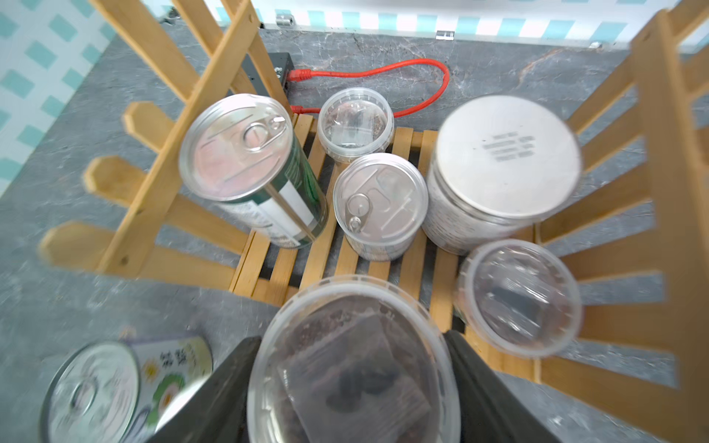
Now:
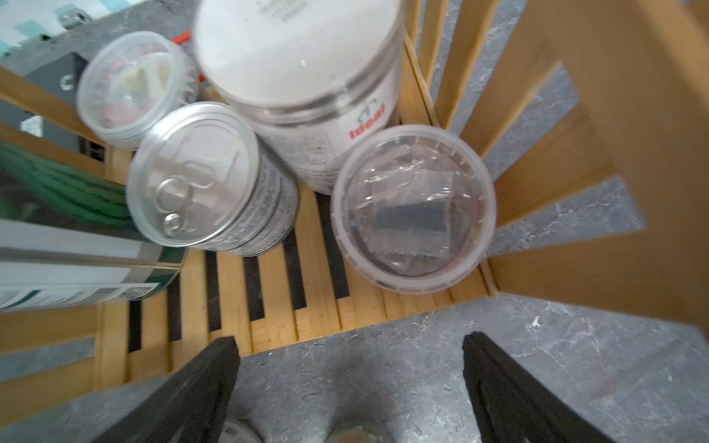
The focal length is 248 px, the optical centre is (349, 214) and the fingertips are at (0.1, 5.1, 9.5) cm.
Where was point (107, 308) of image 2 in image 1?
[254, 239]
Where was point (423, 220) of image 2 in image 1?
[523, 308]
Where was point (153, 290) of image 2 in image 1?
[294, 246]
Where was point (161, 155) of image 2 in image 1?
[360, 176]
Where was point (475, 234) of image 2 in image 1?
[553, 335]
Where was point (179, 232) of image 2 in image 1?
[357, 231]
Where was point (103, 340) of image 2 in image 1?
[245, 260]
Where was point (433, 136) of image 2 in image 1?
[549, 259]
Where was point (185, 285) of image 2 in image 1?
[312, 253]
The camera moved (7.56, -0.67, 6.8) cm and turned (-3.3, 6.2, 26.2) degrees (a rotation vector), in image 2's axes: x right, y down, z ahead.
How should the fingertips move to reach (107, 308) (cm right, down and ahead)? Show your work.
In image 1: (254, 239)
Lens distortion: small
Without the rotation = (254, 239) rotated by (3.3, -6.2, -26.2) degrees = (243, 273)
Parallax in x = 243 - 107 = 136 px
Pixels from centre = 243 - 349 = -106 px
Depth = (focal length · move right - pixels from centre · move ahead) / parallax = (248 · 7.56 - (-106) · 6.8) / 136 = (1874.88 - (-720.8)) / 136 = 2595.68 / 136 = 19.1 cm
Right of the camera ≈ -18.7 cm
Down from the camera ≈ 6.7 cm
From the fingertips = (right, down, depth) - fingertips = (-18.7, 6.7, 19.1) - (0.1, 5.1, 9.5) = (-18.8, 1.6, 9.6) cm
Between the fingers? no
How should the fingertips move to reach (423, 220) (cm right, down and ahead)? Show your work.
In image 1: (523, 308)
Lens distortion: small
Without the rotation = (523, 308) rotated by (3.3, -6.2, -26.2) degrees = (503, 213)
Parallax in x = 503 - 423 = 80 px
Pixels from centre = 503 - 349 = 154 px
Depth = (focal length · move right - pixels from centre · move ahead) / parallax = (248 · 7.56 - 154 · 6.8) / 80 = (1874.88 - 1047.2) / 80 = 827.68 / 80 = 10.3 cm
Right of the camera = (x - centre x) · depth / focal length = (423 - 349) · 10.3 / 248 = 3.1 cm
Down from the camera = (y - centre y) · depth / focal length = (220 - 214) · 10.3 / 248 = 0.2 cm
From the fingertips = (right, down, depth) - fingertips = (3.1, 0.2, 10.3) - (0.1, 5.1, 9.5) = (3.0, -4.9, 0.8) cm
Between the fingers? no
